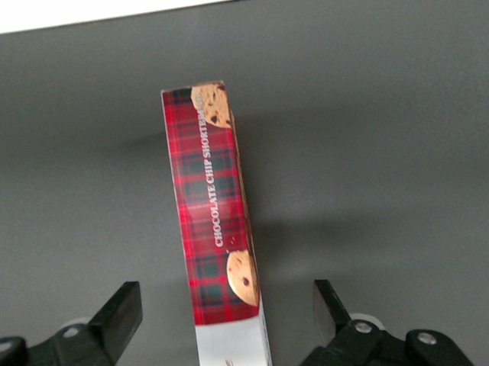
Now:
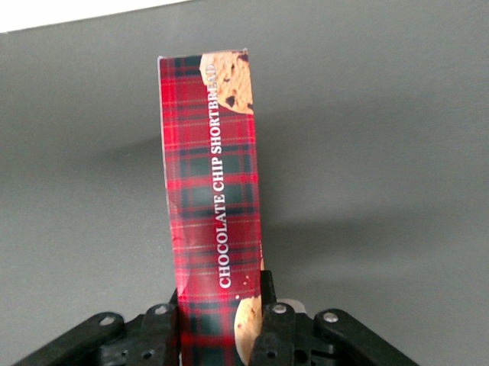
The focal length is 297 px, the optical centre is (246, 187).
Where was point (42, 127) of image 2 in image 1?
[62, 123]
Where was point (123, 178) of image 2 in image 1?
[134, 168]
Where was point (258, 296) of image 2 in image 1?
moved
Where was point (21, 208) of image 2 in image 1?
[45, 192]
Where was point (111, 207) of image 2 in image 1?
[124, 193]
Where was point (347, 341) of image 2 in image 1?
on the gripper
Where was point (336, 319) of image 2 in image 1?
on the gripper
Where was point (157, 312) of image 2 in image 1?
on the gripper
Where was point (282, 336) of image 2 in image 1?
on the gripper
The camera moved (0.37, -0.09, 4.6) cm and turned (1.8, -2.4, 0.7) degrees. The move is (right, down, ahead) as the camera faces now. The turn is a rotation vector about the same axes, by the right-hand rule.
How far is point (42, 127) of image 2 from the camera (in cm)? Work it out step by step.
Same point in image 1: (62, 123)
Lens distortion: small
With the camera's turn undone = (62, 123) rotated by (-1.8, 2.4, -0.7) degrees = (79, 136)
Shift in x = 79 − 42 = 37 px
Pixels from centre = 79 − 246 = -167 px
Depth = (focal length × move right − pixels from centre × move ahead) / shift = (297 × 0.37 − (-167) × 4.6) / 37 = (109.89 − (-768.2)) / 37 = 878.09 / 37 = 23.7 cm
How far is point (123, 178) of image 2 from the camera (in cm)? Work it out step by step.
Same point in image 1: (134, 168)
Lens distortion: small
With the camera's turn undone = (134, 168) rotated by (-1.8, 2.4, -0.7) degrees = (148, 179)
Shift in x = 148 − 123 = 25 px
Pixels from centre = 148 − 246 = -98 px
Depth = (focal length × move right − pixels from centre × move ahead) / shift = (297 × 0.37 − (-98) × 4.6) / 25 = (109.89 − (-450.8)) / 25 = 560.69 / 25 = 22.4 cm
